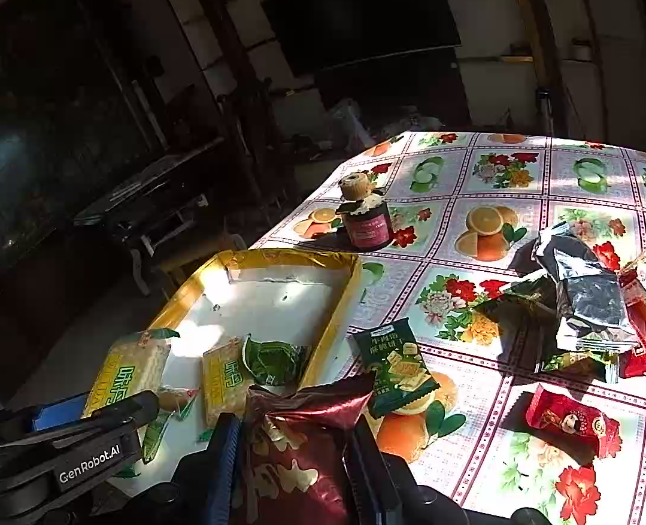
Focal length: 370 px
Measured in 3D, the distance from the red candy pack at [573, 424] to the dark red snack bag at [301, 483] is 19.5 cm.
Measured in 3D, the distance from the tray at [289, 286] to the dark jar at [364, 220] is 11.6 cm.
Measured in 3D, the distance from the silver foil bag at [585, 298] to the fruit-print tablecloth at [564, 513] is 15.1 cm.
